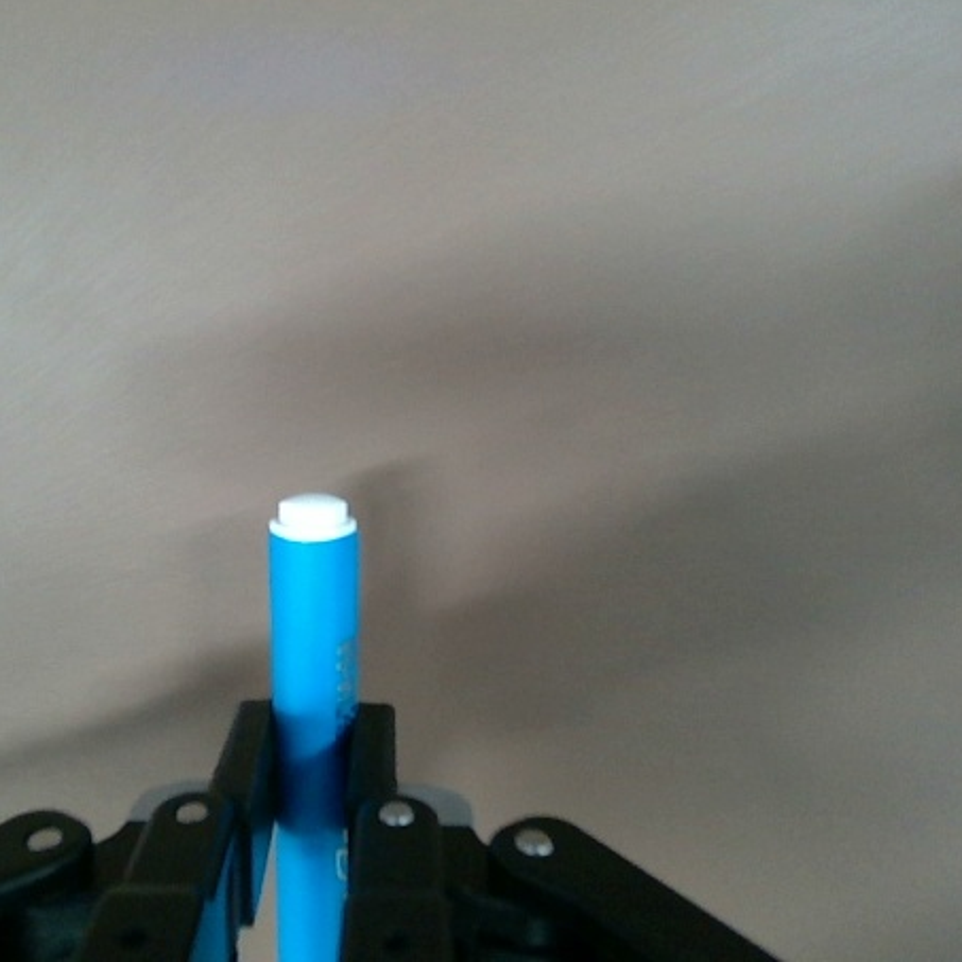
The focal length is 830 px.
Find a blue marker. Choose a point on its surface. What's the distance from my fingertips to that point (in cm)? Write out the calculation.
Where the fingertips would meet: pixel (320, 754), depth ≈ 16.4 cm
Blue marker: pixel (315, 542), depth ≈ 13.8 cm
Ahead = object depth - fingertip depth = 13.8 - 16.4 = -2.6 cm
Right of the fingertips ≈ 0.1 cm
Down from the fingertips ≈ -4.5 cm
Total distance = √(ahead² + right² + down²) = √((-2.6)² + 0.1² + (-4.5)²) = 5.2 cm
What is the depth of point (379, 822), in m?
0.115
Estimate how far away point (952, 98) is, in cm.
17.2
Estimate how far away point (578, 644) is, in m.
0.190
